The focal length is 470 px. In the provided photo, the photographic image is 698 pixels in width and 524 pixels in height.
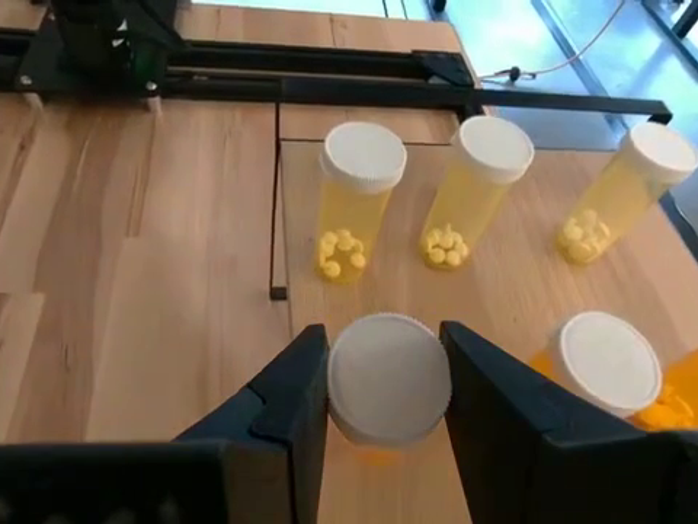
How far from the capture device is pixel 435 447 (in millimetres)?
159

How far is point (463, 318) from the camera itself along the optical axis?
7.58 inches

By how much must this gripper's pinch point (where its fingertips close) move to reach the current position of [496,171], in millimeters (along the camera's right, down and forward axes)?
(40, -48, 45)

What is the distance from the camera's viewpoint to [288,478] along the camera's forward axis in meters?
0.06

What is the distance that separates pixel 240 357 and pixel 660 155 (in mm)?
263

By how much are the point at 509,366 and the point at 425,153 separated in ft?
0.60

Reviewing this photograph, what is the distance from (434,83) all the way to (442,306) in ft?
1.28

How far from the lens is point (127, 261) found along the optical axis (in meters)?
0.35

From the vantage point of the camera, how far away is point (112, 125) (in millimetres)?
429

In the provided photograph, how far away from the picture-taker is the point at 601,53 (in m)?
2.46

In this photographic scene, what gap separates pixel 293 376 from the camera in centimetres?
7.8

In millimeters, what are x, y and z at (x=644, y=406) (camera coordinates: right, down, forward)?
(70, 34, 111)

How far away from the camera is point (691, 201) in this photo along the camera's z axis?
1.86 metres

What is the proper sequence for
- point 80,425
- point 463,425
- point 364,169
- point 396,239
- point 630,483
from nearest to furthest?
point 630,483
point 463,425
point 364,169
point 396,239
point 80,425

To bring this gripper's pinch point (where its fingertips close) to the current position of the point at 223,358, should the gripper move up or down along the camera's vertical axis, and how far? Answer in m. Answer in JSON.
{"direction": "down", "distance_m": 0.047}

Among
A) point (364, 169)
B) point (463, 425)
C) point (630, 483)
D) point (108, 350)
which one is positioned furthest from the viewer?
point (108, 350)

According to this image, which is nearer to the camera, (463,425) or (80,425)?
(463,425)

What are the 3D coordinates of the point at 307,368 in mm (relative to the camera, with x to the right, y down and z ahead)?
(-7, 18, 81)

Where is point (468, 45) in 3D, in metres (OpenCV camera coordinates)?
(0.588, -1.060, 2.307)

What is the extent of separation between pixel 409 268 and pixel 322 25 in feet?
1.59

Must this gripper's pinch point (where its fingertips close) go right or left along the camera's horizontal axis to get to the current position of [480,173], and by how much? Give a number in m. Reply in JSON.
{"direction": "right", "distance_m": 0.035}

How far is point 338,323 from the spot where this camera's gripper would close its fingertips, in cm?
7.2

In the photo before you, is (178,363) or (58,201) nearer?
(178,363)

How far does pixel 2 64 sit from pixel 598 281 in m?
0.52

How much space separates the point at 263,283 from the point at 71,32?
281 millimetres

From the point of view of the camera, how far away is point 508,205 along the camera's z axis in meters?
0.24

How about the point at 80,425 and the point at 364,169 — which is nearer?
the point at 364,169
